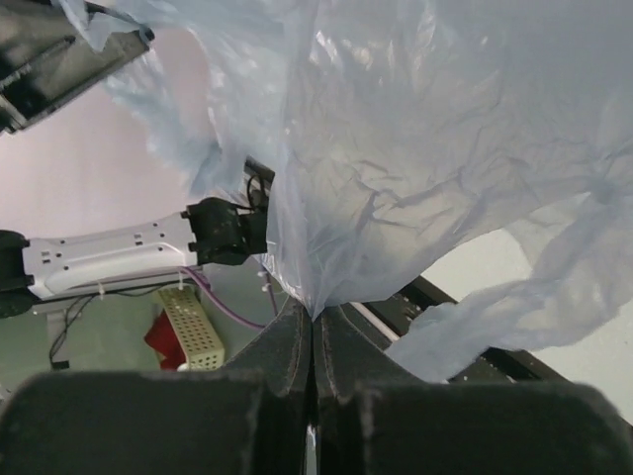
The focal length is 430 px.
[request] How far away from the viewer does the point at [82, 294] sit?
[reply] Approximately 82.3 centimetres
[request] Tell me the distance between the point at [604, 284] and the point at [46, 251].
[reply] Approximately 56.0 centimetres
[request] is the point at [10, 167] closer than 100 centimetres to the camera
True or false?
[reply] True
